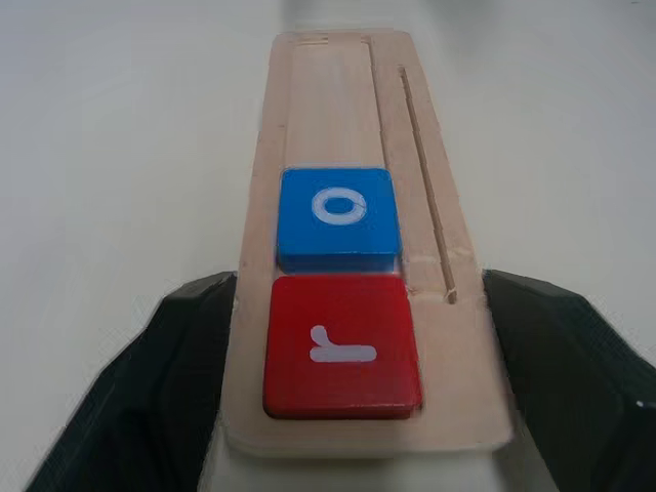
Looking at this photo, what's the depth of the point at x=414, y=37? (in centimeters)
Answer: 18.7
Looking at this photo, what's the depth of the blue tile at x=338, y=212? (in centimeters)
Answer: 10.7
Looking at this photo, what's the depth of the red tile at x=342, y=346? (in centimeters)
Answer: 8.5
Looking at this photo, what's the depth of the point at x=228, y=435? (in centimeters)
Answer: 7.9
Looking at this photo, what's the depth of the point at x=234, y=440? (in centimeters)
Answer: 7.8
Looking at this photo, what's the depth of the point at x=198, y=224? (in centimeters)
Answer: 12.8
